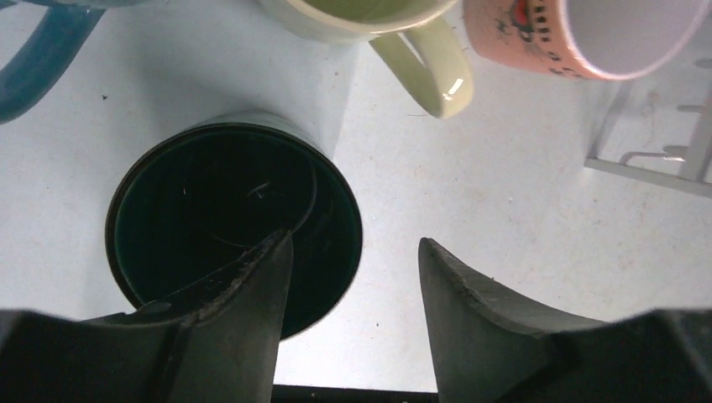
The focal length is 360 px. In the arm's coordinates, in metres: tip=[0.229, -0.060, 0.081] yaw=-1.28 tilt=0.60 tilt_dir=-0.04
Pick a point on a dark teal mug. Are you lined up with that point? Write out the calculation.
Dark teal mug: at (210, 193)
Spot straight below the gripper: (354, 245)
Offset right in the image ≈ -0.066 m
Offset up in the image ≈ 0.006 m
Image right, in the arm's axes = (cos(yaw), sin(yaw)) = (cos(-1.28), sin(-1.28)) = (0.287, -0.958)
Image up, in the arm's axes = (-sin(yaw), cos(yaw)) = (0.958, 0.287)
Move = offset right × image right + offset up × image up = -0.066 × (0.287, -0.958) + 0.006 × (0.958, 0.287) = (-0.013, 0.065) m
Target = tip + move = (0.229, -0.060) + (-0.013, 0.065) = (0.216, 0.005) m
Distance to move = √((-0.013)² + 0.065²) = 0.066 m
Lined up (within 0.02 m)? 0.066 ≥ 0.02, so no
